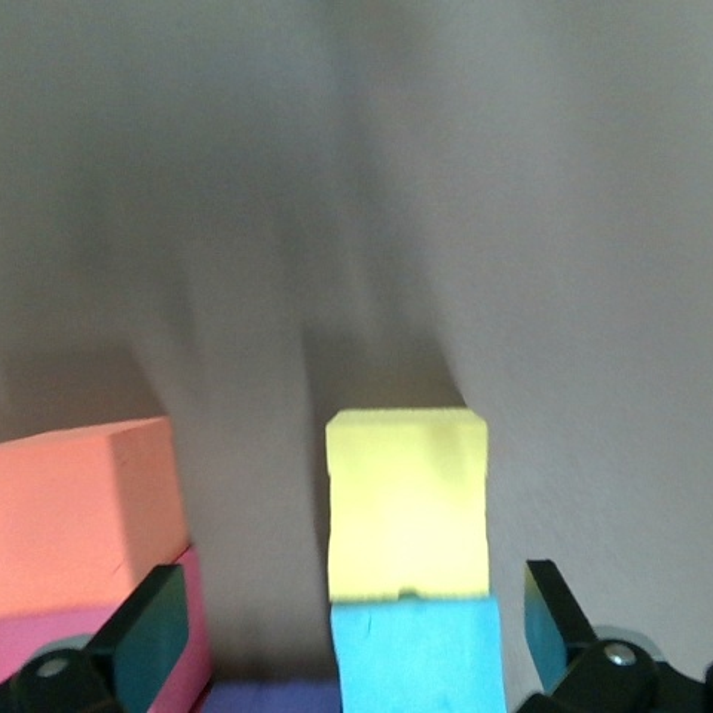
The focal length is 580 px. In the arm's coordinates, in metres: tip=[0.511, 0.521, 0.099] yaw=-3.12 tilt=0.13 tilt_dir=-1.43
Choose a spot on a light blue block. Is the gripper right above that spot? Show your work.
Light blue block: pixel (412, 654)
Spot straight below the gripper: (364, 527)
Gap right in the image: about 0.016 m
Gap up in the image: about -0.043 m
Image right, in the arm's axes = (cos(yaw), sin(yaw)) = (cos(-3.12), sin(-3.12)) = (-1.000, -0.022)
Image up, in the arm's axes = (-sin(yaw), cos(yaw)) = (0.022, -1.000)
Move = gap right * image right + gap up * image up = 0.016 * (-1.000, -0.022) + (-0.043) * (0.022, -1.000) = (-0.017, 0.043) m
Target = tip + move = (0.511, 0.521) + (-0.017, 0.043) = (0.494, 0.564) m
Length of the move = sqrt((-0.017)^2 + 0.043^2) = 0.046 m
Lined up (within 0.02 m)? 0.046 >= 0.02, so no
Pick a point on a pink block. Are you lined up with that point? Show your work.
Pink block: pixel (187, 682)
Spot straight below the gripper: (364, 527)
Gap right in the image: about -0.077 m
Gap up in the image: about -0.074 m
Image right, in the arm's axes = (cos(yaw), sin(yaw)) = (cos(-3.12), sin(-3.12)) = (-1.000, -0.022)
Image up, in the arm's axes = (-sin(yaw), cos(yaw)) = (0.022, -1.000)
Move = gap right * image right + gap up * image up = -0.077 * (-1.000, -0.022) + (-0.074) * (0.022, -1.000) = (0.075, 0.076) m
Target = tip + move = (0.511, 0.521) + (0.075, 0.076) = (0.586, 0.597) m
Length of the move = sqrt(0.075^2 + 0.076^2) = 0.107 m
Lined up (within 0.02 m)? 0.107 >= 0.02, so no
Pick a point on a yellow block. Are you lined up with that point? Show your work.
Yellow block: pixel (409, 468)
Spot straight below the gripper: (364, 527)
Gap right in the image: about 0.016 m
Gap up in the image: about 0.021 m
Image right, in the arm's axes = (cos(yaw), sin(yaw)) = (cos(-3.12), sin(-3.12)) = (-1.000, -0.022)
Image up, in the arm's axes = (-sin(yaw), cos(yaw)) = (0.022, -1.000)
Move = gap right * image right + gap up * image up = 0.016 * (-1.000, -0.022) + 0.021 * (0.022, -1.000) = (-0.016, -0.021) m
Target = tip + move = (0.511, 0.521) + (-0.016, -0.021) = (0.495, 0.500) m
Length of the move = sqrt((-0.016)^2 + (-0.021)^2) = 0.026 m
Lined up (within 0.02 m)? 0.026 >= 0.02, so no
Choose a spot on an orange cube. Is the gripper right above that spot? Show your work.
Orange cube: pixel (69, 513)
Spot straight below the gripper: (364, 527)
Gap right in the image: about -0.105 m
Gap up in the image: about 0.006 m
Image right, in the arm's axes = (cos(yaw), sin(yaw)) = (cos(-3.12), sin(-3.12)) = (-1.000, -0.022)
Image up, in the arm's axes = (-sin(yaw), cos(yaw)) = (0.022, -1.000)
Move = gap right * image right + gap up * image up = -0.105 * (-1.000, -0.022) + 0.006 * (0.022, -1.000) = (0.105, -0.004) m
Target = tip + move = (0.511, 0.521) + (0.105, -0.004) = (0.616, 0.517) m
Length of the move = sqrt(0.105^2 + (-0.004)^2) = 0.105 m
Lined up (within 0.02 m)? 0.105 >= 0.02, so no
